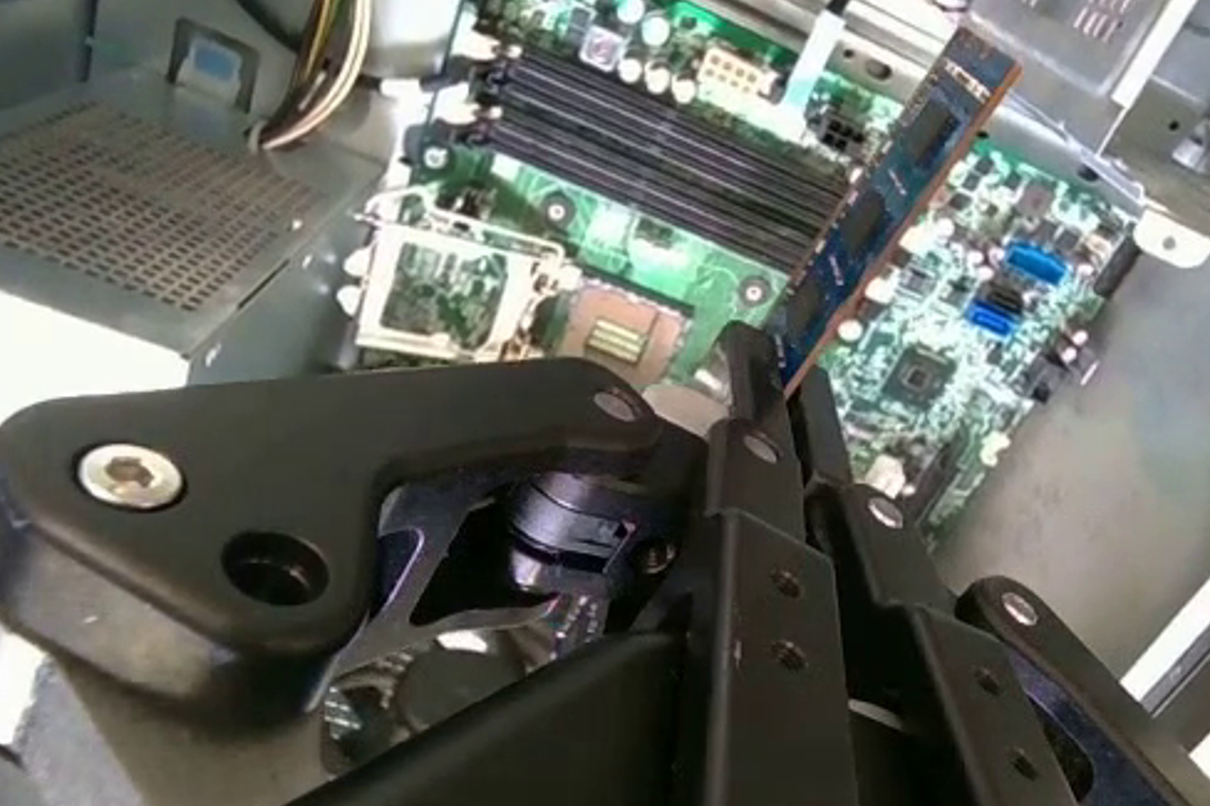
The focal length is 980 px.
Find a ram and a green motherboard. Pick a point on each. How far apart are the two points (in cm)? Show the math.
Ram: at (906, 199), depth: about 14.8 cm
Green motherboard: at (978, 326), depth: about 35.6 cm
Gap in the image plane: about 6.5 cm
Depth gap = 35.6 - 14.8 = 20.8 cm
Total distance = sqrt(gap in the image plane^2 + depth gap^2) = sqrt(6.5^2 + 20.8^2) = 21.8 cm
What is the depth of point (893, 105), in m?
0.323
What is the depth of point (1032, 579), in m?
0.348
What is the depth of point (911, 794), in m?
0.083
